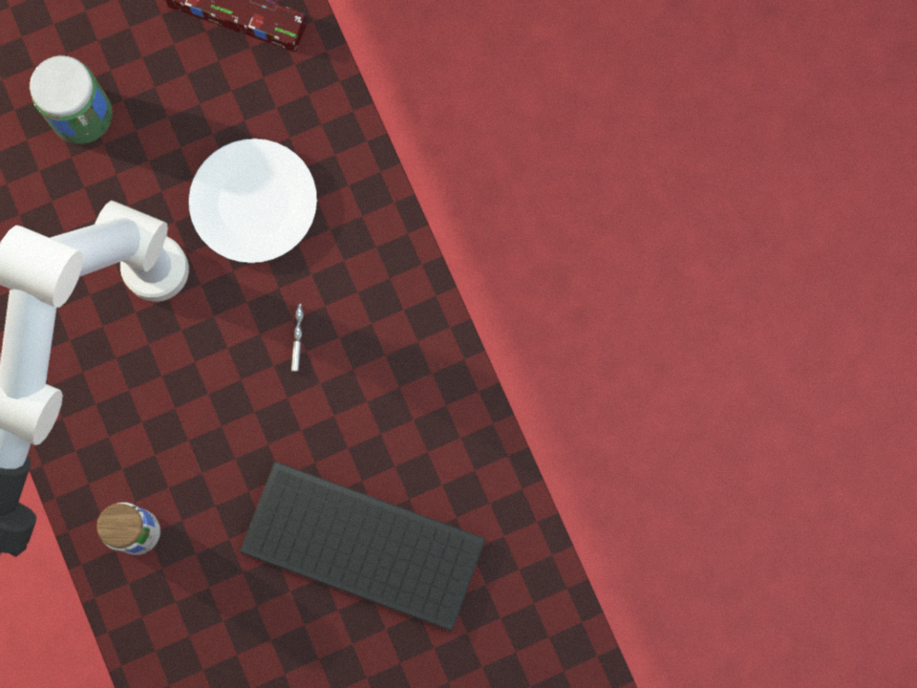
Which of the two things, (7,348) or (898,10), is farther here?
(898,10)

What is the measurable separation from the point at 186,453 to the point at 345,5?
121.2cm

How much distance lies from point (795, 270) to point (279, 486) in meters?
1.244

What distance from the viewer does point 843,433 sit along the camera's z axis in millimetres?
2939

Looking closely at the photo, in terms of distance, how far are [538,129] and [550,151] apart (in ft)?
0.160

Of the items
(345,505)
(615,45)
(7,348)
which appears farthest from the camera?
(615,45)

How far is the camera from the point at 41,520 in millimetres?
2908

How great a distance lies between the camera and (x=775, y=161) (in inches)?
119.37

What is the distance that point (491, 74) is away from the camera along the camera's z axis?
3.062 meters

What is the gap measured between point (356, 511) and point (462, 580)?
6.61 inches

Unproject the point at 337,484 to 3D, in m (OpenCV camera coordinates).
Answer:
(-0.162, 0.188, 2.162)

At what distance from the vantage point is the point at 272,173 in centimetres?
225.0

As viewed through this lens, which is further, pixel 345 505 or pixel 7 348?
pixel 345 505

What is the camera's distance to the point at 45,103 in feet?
7.013

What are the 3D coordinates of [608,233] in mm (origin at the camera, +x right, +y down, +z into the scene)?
(280, -205, 3006)

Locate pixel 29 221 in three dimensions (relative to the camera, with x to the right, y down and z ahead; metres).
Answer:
(-0.595, -0.170, 2.241)

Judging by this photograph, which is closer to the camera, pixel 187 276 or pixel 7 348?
pixel 7 348

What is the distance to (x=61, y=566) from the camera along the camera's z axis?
2893mm

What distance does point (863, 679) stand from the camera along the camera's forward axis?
286.0cm

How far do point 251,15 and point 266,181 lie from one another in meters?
0.233

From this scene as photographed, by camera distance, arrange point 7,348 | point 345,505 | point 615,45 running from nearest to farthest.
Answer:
point 7,348
point 345,505
point 615,45

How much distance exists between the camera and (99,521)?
80.39 inches

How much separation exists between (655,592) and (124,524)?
3.825 feet
